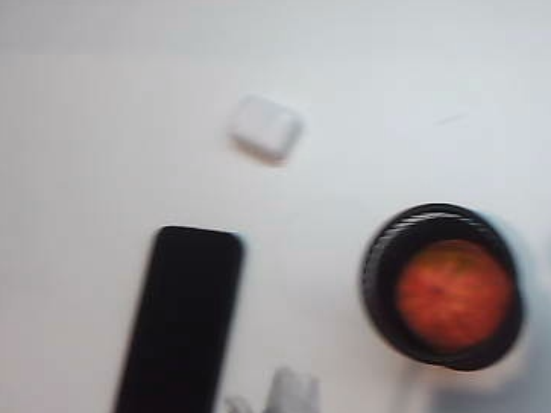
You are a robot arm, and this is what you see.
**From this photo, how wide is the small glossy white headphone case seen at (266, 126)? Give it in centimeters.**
approx. 5.9 centimeters

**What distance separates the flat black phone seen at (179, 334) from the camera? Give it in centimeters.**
approx. 52.9 centimeters

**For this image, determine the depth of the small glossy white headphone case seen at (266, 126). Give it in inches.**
approx. 22.0 inches

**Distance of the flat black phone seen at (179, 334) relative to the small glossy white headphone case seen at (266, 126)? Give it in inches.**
approx. 6.9 inches

